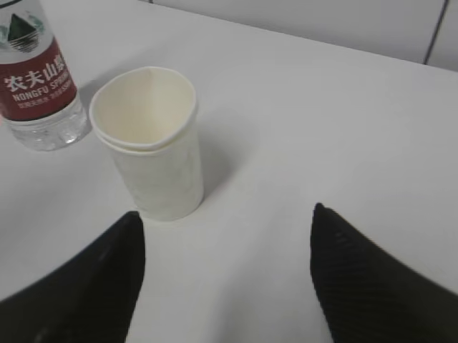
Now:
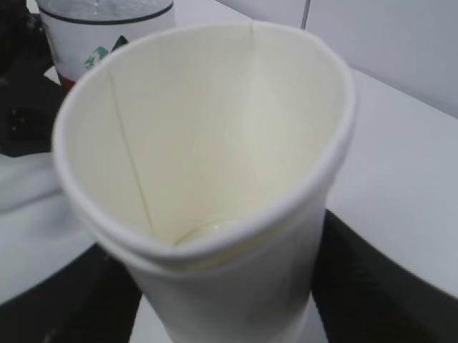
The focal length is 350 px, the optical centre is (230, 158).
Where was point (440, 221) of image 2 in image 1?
[268, 95]
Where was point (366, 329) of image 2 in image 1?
on the gripper
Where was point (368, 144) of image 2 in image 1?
[219, 63]
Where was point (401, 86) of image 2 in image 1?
[235, 19]
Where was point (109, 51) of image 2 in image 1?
[10, 28]
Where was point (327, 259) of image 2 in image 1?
on the gripper
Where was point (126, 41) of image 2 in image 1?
[19, 18]
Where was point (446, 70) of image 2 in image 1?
out of view
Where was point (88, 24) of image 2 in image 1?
out of view
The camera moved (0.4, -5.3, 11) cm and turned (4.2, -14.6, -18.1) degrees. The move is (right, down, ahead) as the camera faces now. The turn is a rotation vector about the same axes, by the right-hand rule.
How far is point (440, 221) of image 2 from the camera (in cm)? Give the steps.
In image 1: (268, 95)
Lens distortion: small
With the camera's turn undone = (268, 95) rotated by (-4.2, 14.6, 18.1) degrees = (376, 148)
Disparity in y = 148 - 221 = -73 px
Pixels from centre = 148 - 158 = -10 px
Depth = (focal length * move down - pixels from centre * move ahead) / disparity = (350 * (-5.3) - (-10) * 11) / (-73) = (-1855 - (-110)) / (-73) = -1745 / (-73) = 23.9 cm
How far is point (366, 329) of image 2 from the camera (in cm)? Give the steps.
In image 1: it moves with the camera, so can't triangulate
Depth by eye ~ 7.7 cm
